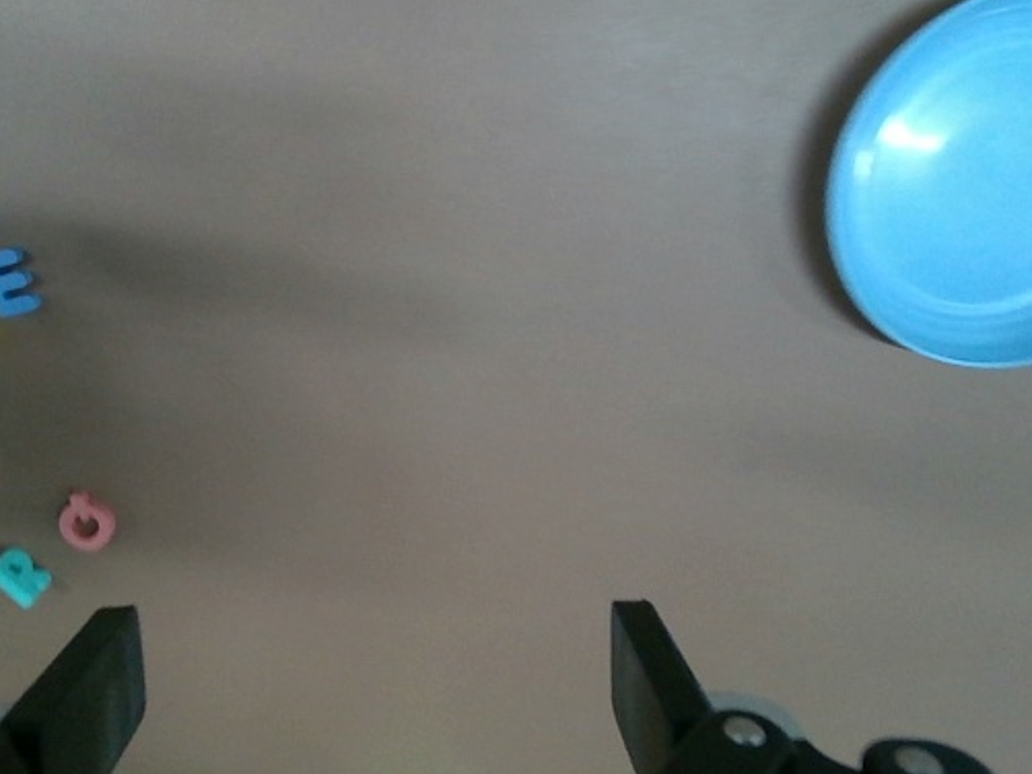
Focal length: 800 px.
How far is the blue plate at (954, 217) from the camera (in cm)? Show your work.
True span ≈ 18.2 cm
Edges: (955, 7), (955, 363)
Span in pixels = 363 - 7 = 356 px
Distance from the camera = focal length * true span / span in pixels = 800 * 18.2 / 356 = 40.9 cm
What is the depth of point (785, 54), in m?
0.405
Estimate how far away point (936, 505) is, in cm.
47.5
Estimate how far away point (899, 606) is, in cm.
49.7
